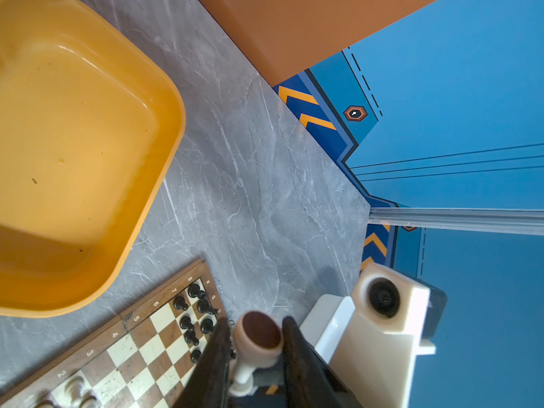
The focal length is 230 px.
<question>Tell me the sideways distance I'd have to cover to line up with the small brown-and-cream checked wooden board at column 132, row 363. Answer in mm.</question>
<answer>147 mm left or so.</answer>
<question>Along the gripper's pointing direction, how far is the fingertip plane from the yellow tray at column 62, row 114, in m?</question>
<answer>0.197 m along the approach axis.</answer>
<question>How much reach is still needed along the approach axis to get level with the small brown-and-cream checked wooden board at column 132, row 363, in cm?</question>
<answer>That'd be 10.5 cm.</answer>
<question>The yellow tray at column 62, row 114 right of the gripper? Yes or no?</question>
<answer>no</answer>
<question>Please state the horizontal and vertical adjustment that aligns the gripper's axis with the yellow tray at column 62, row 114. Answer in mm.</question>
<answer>Go 204 mm left and 55 mm up.</answer>
